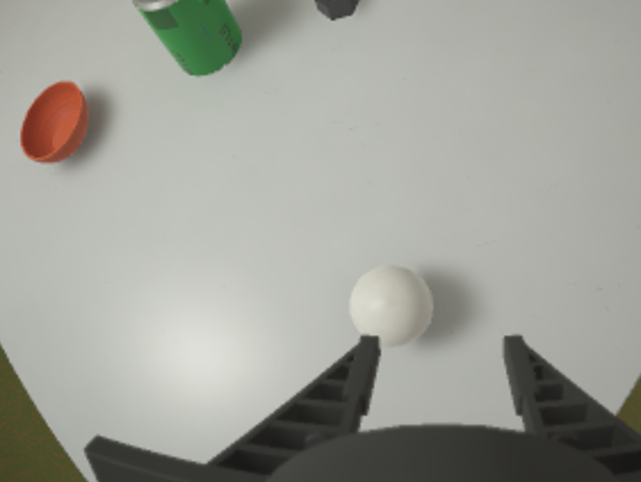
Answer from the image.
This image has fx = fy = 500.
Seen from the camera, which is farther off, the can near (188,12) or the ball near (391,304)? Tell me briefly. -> The can, it's more distant.
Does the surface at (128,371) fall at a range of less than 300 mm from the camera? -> Nope
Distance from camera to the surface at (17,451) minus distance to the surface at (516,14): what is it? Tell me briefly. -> 1066 mm behind.
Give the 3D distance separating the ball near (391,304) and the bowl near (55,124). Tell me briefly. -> Close to 426 mm.
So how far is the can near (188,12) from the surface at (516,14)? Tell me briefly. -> About 303 mm, straight-line.
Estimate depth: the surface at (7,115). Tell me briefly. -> It's about 543 mm away.
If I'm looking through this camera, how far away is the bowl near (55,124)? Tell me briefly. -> Close to 503 mm.
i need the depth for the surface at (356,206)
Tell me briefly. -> Roughly 395 mm.
